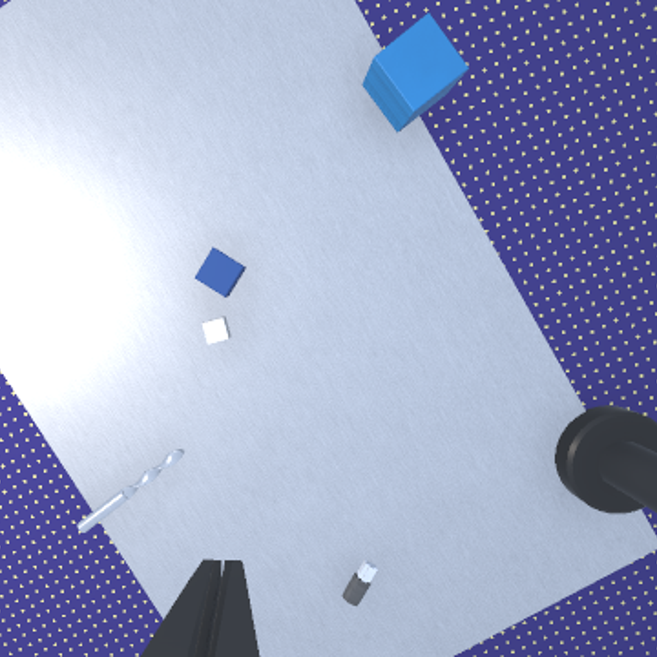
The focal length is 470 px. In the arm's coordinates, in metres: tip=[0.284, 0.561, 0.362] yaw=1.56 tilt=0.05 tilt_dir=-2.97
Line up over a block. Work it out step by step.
Block: pixel (216, 331)
Where the gripper would land: (263, 361)
Gap right in the image ≈ -0.039 m
Gap up in the image ≈ 0.028 m
Image right, in the arm's axes = (cos(yaw), sin(yaw)) = (cos(1.56), sin(1.56)) = (0.011, 1.000)
Image up, in the arm's axes = (-sin(yaw), cos(yaw)) = (-1.000, 0.011)
Move = gap right × image right + gap up × image up = -0.039 × (0.011, 1.000) + 0.028 × (-1.000, 0.011) = (-0.028, -0.039) m
Target = tip + move = (0.284, 0.561) + (-0.028, -0.039) = (0.256, 0.522) m
Distance to move = √((-0.028)² + (-0.039)²) = 0.048 m
Lined up to begin with (within 0.02 m)? 0.048 ≥ 0.02, so no
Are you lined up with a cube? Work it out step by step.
Cube: pixel (219, 272)
Where the gripper would land: (263, 361)
Gap right in the image ≈ -0.036 m
Gap up in the image ≈ 0.077 m
Image right, in the arm's axes = (cos(yaw), sin(yaw)) = (cos(1.56), sin(1.56)) = (0.011, 1.000)
Image up, in the arm's axes = (-sin(yaw), cos(yaw)) = (-1.000, 0.011)
Move = gap right × image right + gap up × image up = -0.036 × (0.011, 1.000) + 0.077 × (-1.000, 0.011) = (-0.077, -0.035) m
Target = tip + move = (0.284, 0.561) + (-0.077, -0.035) = (0.207, 0.526) m
Distance to move = √((-0.077)² + (-0.035)²) = 0.085 m
Lined up (within 0.02 m)? 0.085 ≥ 0.02, so no
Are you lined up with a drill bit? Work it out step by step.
Drill bit: pixel (128, 491)
Where the gripper would land: (263, 361)
Gap right in the image ≈ -0.118 m
Gap up in the image ≈ -0.120 m
Image right, in the arm's axes = (cos(yaw), sin(yaw)) = (cos(1.56), sin(1.56)) = (0.011, 1.000)
Image up, in the arm's axes = (-sin(yaw), cos(yaw)) = (-1.000, 0.011)
Move = gap right × image right + gap up × image up = -0.118 × (0.011, 1.000) + (-0.120) × (-1.000, 0.011) = (0.119, -0.119) m
Target = tip + move = (0.284, 0.561) + (0.119, -0.119) = (0.403, 0.442) m
Distance to move = √(0.119² + (-0.119)²) = 0.168 m
Lined up (within 0.02 m)? 0.168 ≥ 0.02, so no
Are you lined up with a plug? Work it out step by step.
Plug: pixel (360, 583)
Where the gripper would land: (263, 361)
Gap right in the image ≈ 0.092 m
Gap up in the image ≈ -0.196 m
Image right, in the arm's axes = (cos(yaw), sin(yaw)) = (cos(1.56), sin(1.56)) = (0.011, 1.000)
Image up, in the arm's axes = (-sin(yaw), cos(yaw)) = (-1.000, 0.011)
Move = gap right × image right + gap up × image up = 0.092 × (0.011, 1.000) + (-0.196) × (-1.000, 0.011) = (0.197, 0.090) m
Target = tip + move = (0.284, 0.561) + (0.197, 0.090) = (0.481, 0.651) m
Distance to move = √(0.197² + 0.090²) = 0.217 m
Lined up (within 0.02 m)? 0.217 ≥ 0.02, so no
